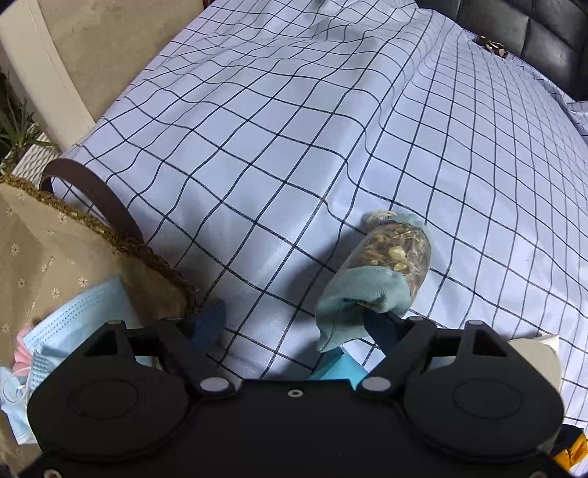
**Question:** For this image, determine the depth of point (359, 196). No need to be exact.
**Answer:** The range from the camera to point (359, 196) is 23 centimetres.

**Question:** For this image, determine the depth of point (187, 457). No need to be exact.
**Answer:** The range from the camera to point (187, 457) is 4 centimetres.

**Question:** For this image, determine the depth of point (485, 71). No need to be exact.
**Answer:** The range from the camera to point (485, 71) is 35 centimetres.

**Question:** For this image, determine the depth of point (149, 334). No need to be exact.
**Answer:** The range from the camera to point (149, 334) is 9 centimetres.

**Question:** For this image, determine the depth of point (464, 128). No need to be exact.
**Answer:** The range from the camera to point (464, 128) is 27 centimetres.

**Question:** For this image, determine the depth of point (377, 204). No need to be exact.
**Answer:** The range from the camera to point (377, 204) is 23 centimetres.

